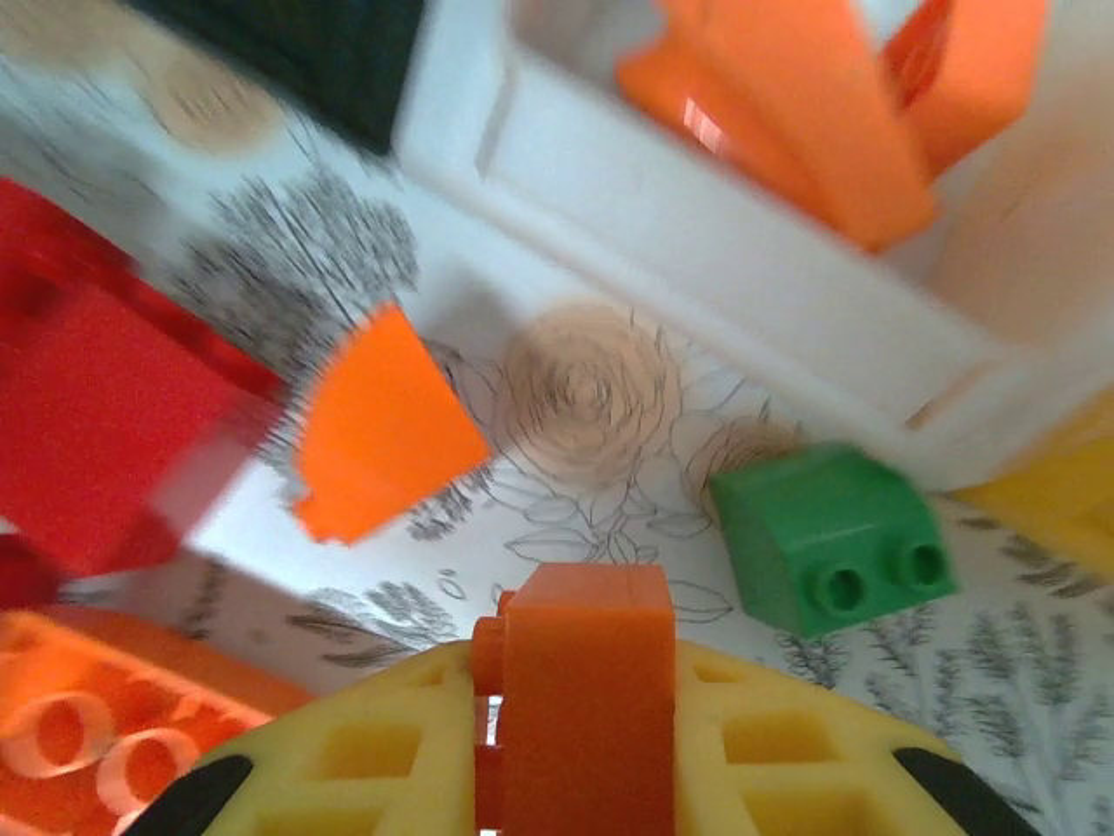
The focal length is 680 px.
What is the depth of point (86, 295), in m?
0.110
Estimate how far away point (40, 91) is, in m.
0.145
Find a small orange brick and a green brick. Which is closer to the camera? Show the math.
Small orange brick: pixel (589, 636), depth ~ 7.2 cm
Green brick: pixel (834, 537), depth ~ 12.2 cm
Depths: 7.2 < 12.2
Closer: small orange brick
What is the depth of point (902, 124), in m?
0.127
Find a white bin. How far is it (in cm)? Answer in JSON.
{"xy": [731, 227], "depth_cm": 11.2}
